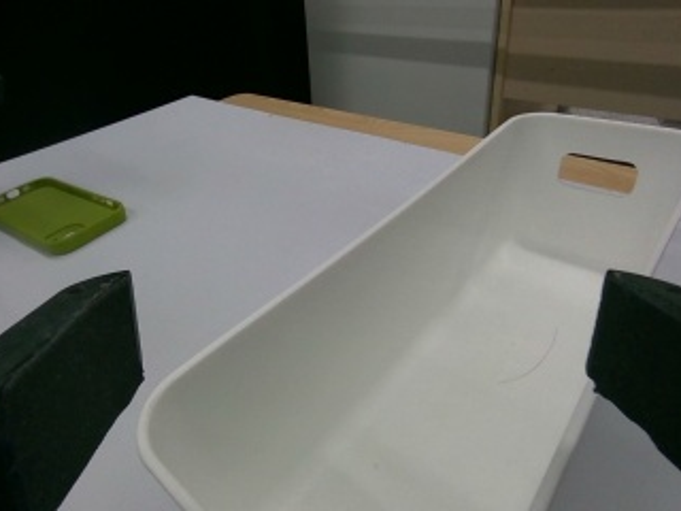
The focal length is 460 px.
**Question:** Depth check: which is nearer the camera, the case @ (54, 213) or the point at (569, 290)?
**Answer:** The point at (569, 290)

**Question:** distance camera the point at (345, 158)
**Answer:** 48.2 centimeters

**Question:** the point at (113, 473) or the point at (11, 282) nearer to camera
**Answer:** The point at (113, 473)

